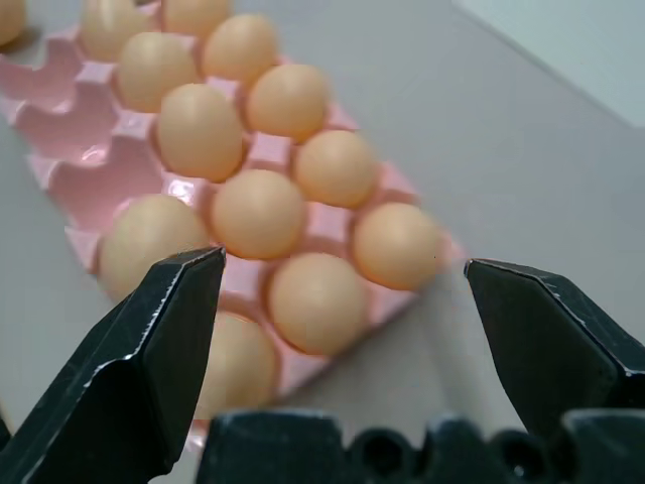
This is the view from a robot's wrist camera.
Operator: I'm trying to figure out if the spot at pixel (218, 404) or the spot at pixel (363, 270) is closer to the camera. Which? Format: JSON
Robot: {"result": "spot at pixel (218, 404)"}
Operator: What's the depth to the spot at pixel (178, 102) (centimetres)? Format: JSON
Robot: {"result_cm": 18.2}
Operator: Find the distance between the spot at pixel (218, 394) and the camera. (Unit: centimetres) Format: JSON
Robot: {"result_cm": 13.2}
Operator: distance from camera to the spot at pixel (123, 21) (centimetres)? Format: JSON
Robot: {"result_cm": 22.0}
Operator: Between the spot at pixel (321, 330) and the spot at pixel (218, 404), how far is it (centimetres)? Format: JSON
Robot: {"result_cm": 4.4}
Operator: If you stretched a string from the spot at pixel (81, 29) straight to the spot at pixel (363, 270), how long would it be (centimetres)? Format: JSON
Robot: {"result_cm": 19.8}
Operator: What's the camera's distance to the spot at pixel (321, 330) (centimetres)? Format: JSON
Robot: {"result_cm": 14.7}
